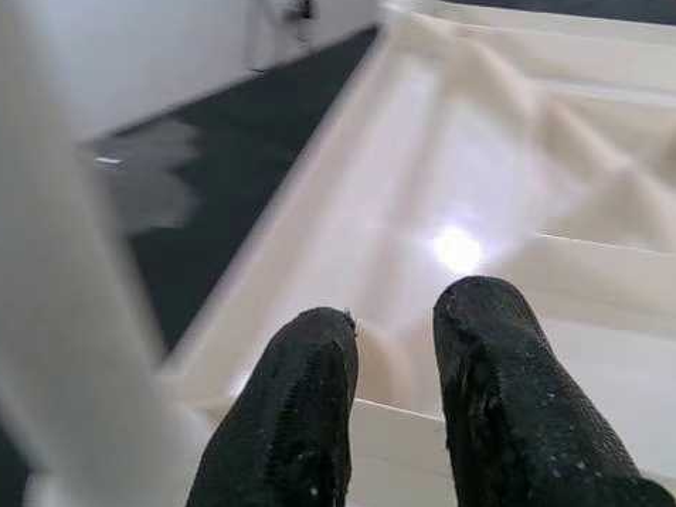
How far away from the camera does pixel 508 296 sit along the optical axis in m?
0.087

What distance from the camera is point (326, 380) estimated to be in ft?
0.250

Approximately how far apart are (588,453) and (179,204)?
0.837 feet

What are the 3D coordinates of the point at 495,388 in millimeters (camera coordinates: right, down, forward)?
(18, 16, 67)

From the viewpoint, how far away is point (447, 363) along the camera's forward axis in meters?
0.084

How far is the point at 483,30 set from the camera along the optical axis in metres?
0.388

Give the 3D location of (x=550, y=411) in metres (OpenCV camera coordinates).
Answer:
(0.023, 0.017, 0.063)

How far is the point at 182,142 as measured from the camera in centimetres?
35.1

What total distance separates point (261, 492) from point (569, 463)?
0.031 metres

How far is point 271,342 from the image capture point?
0.086 metres

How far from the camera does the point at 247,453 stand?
0.064m

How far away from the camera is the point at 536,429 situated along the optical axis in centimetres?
6.1

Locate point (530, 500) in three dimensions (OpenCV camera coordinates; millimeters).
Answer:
(19, 25, 57)

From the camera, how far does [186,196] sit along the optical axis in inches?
11.60
